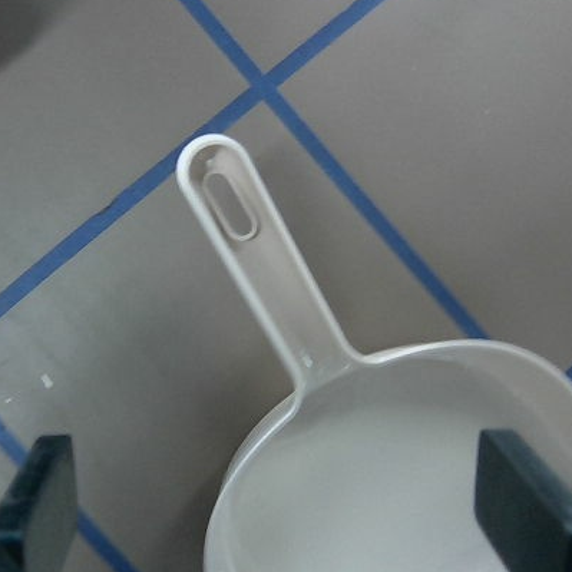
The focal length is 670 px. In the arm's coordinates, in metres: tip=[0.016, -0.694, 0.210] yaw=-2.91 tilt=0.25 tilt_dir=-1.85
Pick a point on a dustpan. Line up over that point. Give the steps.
Dustpan: at (344, 521)
Going straight down, the gripper lands at: (208, 350)
Gap right in the image ≈ 0.075 m
Gap up in the image ≈ -0.097 m
Image right, in the arm's axes = (cos(yaw), sin(yaw)) = (cos(-2.91), sin(-2.91)) = (-0.973, -0.230)
Image up, in the arm's axes = (-sin(yaw), cos(yaw)) = (0.230, -0.973)
Move = gap right × image right + gap up × image up = 0.075 × (-0.973, -0.230) + (-0.097) × (0.230, -0.973) = (-0.095, 0.077) m
Goal = tip + move = (0.016, -0.694) + (-0.095, 0.077) = (-0.079, -0.617) m
Length of the move = √((-0.095)² + 0.077²) = 0.122 m
Lined up before the move (within 0.02 m)? 0.122 ≥ 0.02, so no
